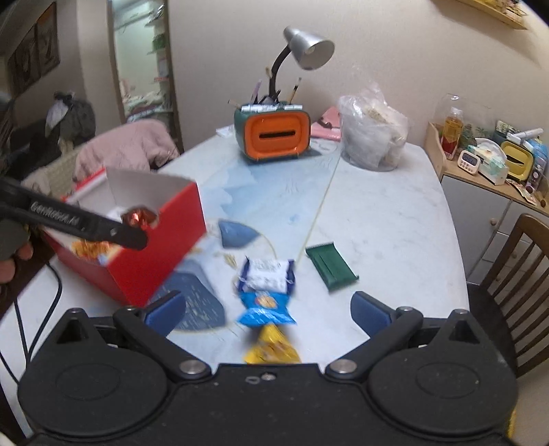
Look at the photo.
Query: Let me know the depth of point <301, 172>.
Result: It's roughly 63.6 centimeters from the lens.
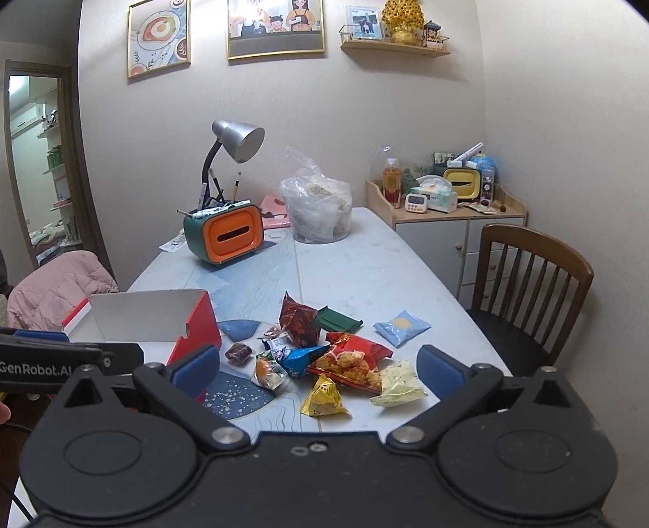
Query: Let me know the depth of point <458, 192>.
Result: It's roughly 112.4 centimeters from the lens.
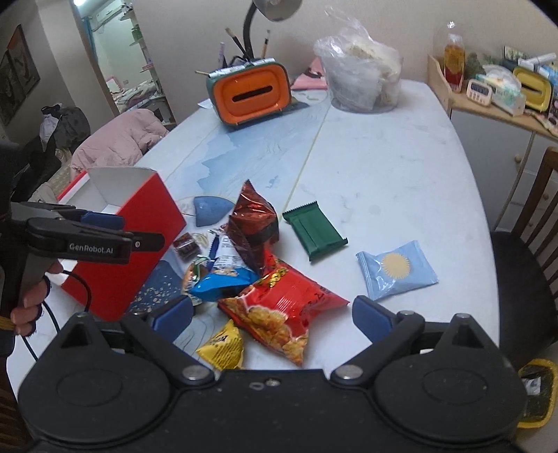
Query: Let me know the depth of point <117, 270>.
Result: It's roughly 29.6 centimeters from the lens.
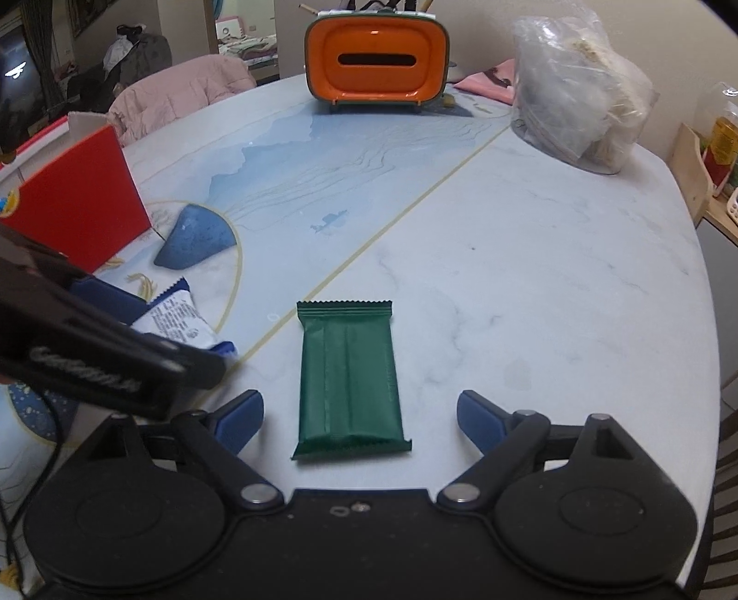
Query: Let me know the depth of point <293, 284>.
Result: It's roughly 21.6 centimeters from the lens.
